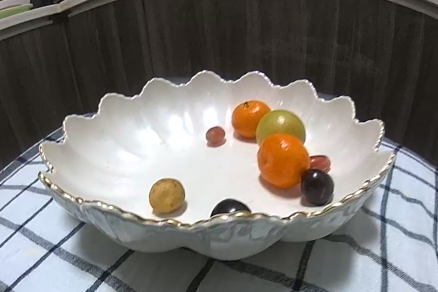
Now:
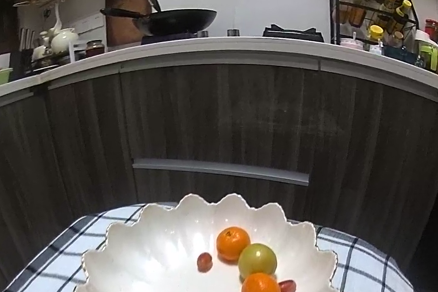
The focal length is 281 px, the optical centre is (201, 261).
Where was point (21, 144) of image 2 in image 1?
[39, 69]
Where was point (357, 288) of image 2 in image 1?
[406, 186]
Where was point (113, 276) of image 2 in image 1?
[101, 146]
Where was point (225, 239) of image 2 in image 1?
[242, 111]
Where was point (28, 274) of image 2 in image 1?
[16, 164]
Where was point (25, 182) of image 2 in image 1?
[41, 106]
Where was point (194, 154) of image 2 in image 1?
[221, 72]
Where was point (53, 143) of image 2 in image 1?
[74, 69]
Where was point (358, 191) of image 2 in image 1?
[398, 124]
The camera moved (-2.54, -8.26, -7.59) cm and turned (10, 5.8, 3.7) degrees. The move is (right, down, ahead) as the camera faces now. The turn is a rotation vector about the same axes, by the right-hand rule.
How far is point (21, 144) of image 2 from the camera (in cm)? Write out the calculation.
In image 1: (39, 69)
Lens distortion: too large to triangulate
Depth by eye ~ 80.9 cm
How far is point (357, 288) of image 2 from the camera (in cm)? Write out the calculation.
In image 1: (406, 186)
Lens distortion: too large to triangulate
Depth by eye ~ 33.1 cm
